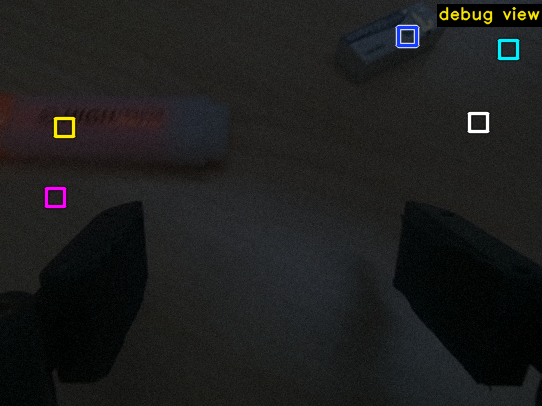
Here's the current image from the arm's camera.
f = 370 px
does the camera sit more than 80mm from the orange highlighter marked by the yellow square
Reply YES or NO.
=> YES
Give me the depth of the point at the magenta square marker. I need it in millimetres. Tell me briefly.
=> Close to 127mm.
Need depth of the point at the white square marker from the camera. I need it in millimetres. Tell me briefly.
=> Close to 149mm.
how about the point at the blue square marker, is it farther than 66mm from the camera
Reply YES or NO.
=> YES
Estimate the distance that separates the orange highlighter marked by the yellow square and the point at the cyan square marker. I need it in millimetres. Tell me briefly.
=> Estimated: 183mm.
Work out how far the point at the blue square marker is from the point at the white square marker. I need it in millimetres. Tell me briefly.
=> I'd say 44mm.
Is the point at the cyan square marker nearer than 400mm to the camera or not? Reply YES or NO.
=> YES
